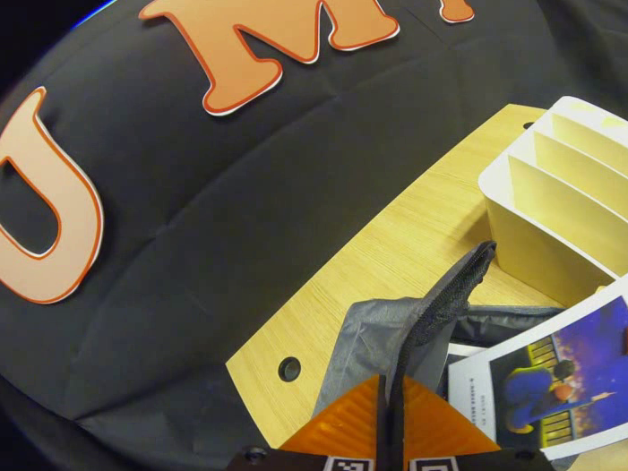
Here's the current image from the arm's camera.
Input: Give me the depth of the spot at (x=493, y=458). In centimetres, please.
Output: 4.5 centimetres
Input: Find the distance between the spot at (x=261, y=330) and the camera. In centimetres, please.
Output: 59.8 centimetres
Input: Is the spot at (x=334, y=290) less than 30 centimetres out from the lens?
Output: no
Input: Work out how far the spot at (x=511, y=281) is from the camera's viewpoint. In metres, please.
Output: 0.371 metres
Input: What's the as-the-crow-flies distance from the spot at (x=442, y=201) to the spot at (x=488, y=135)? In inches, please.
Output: 12.0 inches
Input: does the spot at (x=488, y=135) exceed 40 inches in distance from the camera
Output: no
